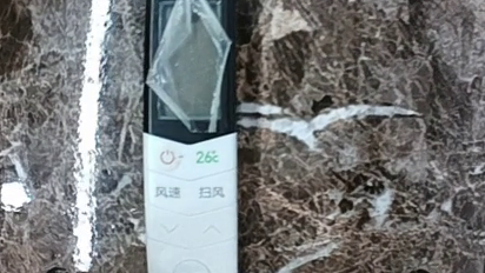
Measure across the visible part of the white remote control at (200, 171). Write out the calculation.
Real size ~ 2.8 cm
Edges: (144, 172), (237, 171)
Size in the image = sqrt((237 - 144)**2 + (172 - 171)**2) = 93 px
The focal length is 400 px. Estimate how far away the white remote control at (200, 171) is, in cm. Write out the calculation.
Distance from the camera = focal length * real size / size in the image = 400 * 2.8 / 93 = 12.0 cm
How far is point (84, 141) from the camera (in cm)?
14.2
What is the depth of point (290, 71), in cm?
14.8
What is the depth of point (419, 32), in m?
0.151
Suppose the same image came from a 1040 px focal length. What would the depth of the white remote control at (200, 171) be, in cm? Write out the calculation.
Distance from the camera = focal length * real size / size in the image = 1040 * 2.8 / 93 = 31.3 cm
